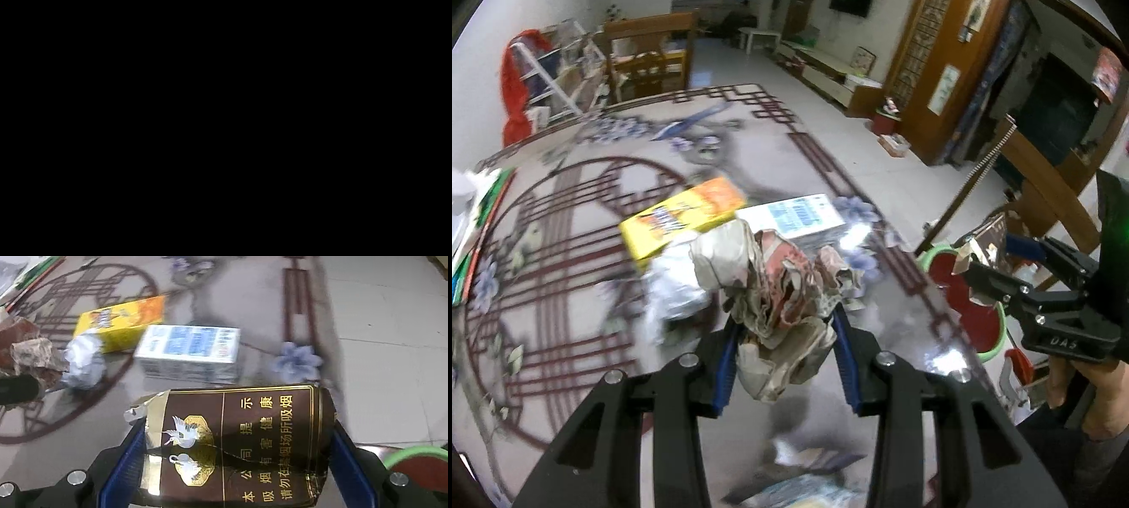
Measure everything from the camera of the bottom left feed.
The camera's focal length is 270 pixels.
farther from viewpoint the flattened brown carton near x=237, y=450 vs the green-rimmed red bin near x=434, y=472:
the green-rimmed red bin
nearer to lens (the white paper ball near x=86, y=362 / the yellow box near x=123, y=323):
the white paper ball
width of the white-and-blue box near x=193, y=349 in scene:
6.3 cm
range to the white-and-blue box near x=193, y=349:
28.7 cm
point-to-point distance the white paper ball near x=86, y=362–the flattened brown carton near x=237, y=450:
24.5 cm
